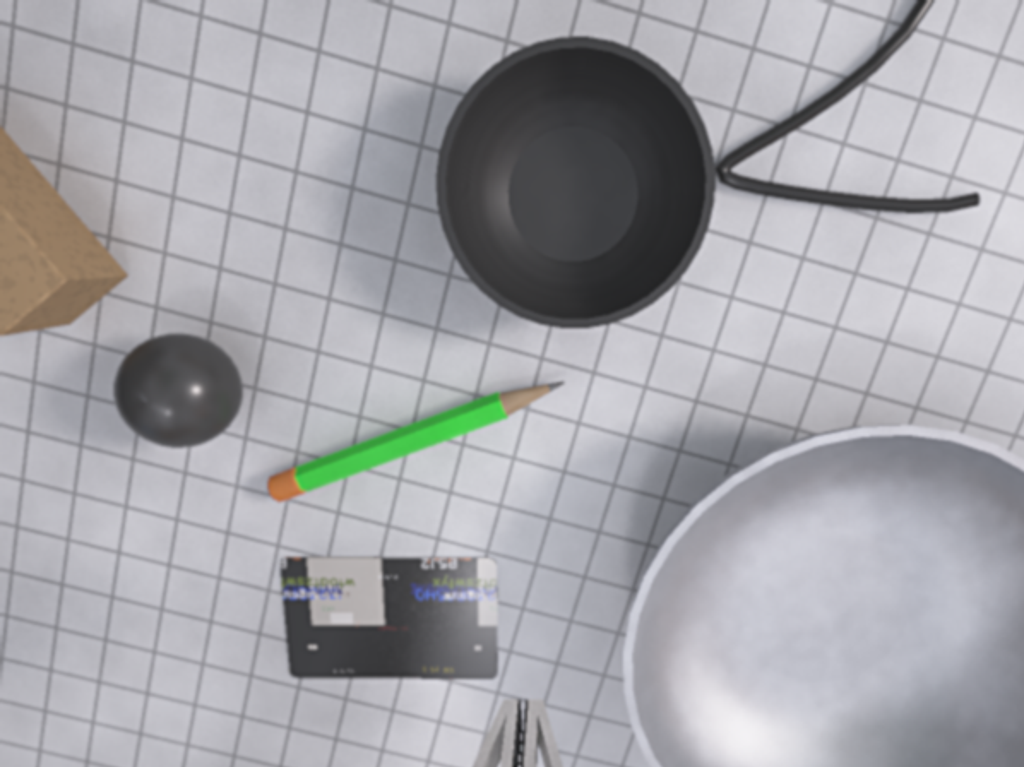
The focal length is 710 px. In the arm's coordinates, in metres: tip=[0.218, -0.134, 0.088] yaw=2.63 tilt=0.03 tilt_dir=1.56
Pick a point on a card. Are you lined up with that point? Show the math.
Card: pixel (391, 617)
Spot straight below the gripper: (535, 518)
Error right in the picture ≈ -0.059 m
Error up in the picture ≈ -0.041 m
Picture right, in the arm's axes = (cos(yaw), sin(yaw)) = (cos(2.63), sin(2.63)) = (-0.872, 0.490)
Picture up, in the arm's axes = (-sin(yaw), cos(yaw)) = (-0.490, -0.872)
Move = error right × picture right + error up × picture up = -0.059 × (-0.872, 0.490) + (-0.041) × (-0.490, -0.872) = (0.072, 0.007) m
Target = tip + move = (0.218, -0.134) + (0.072, 0.007) = (0.290, -0.127) m
Length of the move = √(0.072² + 0.007²) = 0.072 m
Lined up (within 0.02 m)? 0.072 ≥ 0.02, so no
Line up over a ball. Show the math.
Ball: pixel (178, 391)
Spot straight below the gripper: (535, 518)
Error right in the picture ≈ -0.112 m
Error up in the picture ≈ 0.061 m
Picture right, in the arm's axes = (cos(yaw), sin(yaw)) = (cos(2.63), sin(2.63)) = (-0.872, 0.490)
Picture up, in the arm's axes = (-sin(yaw), cos(yaw)) = (-0.490, -0.872)
Move = error right × picture right + error up × picture up = -0.112 × (-0.872, 0.490) + 0.061 × (-0.490, -0.872) = (0.068, -0.108) m
Target = tip + move = (0.218, -0.134) + (0.068, -0.108) = (0.286, -0.242) m
Length of the move = √(0.068² + (-0.108)²) = 0.128 m
Lined up before moving (within 0.02 m)? 0.128 ≥ 0.02, so no
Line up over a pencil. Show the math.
Pencil: pixel (403, 442)
Spot straight below the gripper: (535, 518)
Error right in the picture ≈ -0.048 m
Error up in the picture ≈ 0.034 m
Picture right, in the arm's axes = (cos(yaw), sin(yaw)) = (cos(2.63), sin(2.63)) = (-0.872, 0.490)
Picture up, in the arm's axes = (-sin(yaw), cos(yaw)) = (-0.490, -0.872)
Move = error right × picture right + error up × picture up = -0.048 × (-0.872, 0.490) + 0.034 × (-0.490, -0.872) = (0.025, -0.053) m
Target = tip + move = (0.218, -0.134) + (0.025, -0.053) = (0.243, -0.187) m
Length of the move = √(0.025² + (-0.053)²) = 0.059 m
Lined up before moving (within 0.02 m)? 0.059 ≥ 0.02, so no
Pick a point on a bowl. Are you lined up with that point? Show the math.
Bowl: pixel (576, 182)
Spot straight below the gripper: (535, 518)
Error right in the picture ≈ 0.017 m
Error up in the picture ≈ 0.125 m
Picture right, in the arm's axes = (cos(yaw), sin(yaw)) = (cos(2.63), sin(2.63)) = (-0.872, 0.490)
Picture up, in the arm's axes = (-sin(yaw), cos(yaw)) = (-0.490, -0.872)
Move = error right × picture right + error up × picture up = 0.017 × (-0.872, 0.490) + 0.125 × (-0.490, -0.872) = (-0.076, -0.101) m
Target = tip + move = (0.218, -0.134) + (-0.076, -0.101) = (0.142, -0.235) m
Length of the move = √((-0.076)² + (-0.101)²) = 0.126 m
Lined up (within 0.02 m)? 0.126 ≥ 0.02, so no
